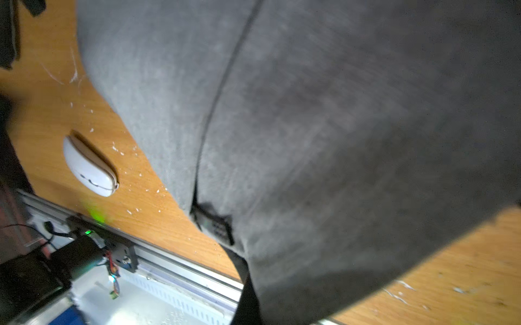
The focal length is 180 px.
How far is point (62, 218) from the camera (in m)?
0.43
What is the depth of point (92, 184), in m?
0.29
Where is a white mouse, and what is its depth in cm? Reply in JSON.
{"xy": [90, 165], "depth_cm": 27.6}
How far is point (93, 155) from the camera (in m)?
0.29
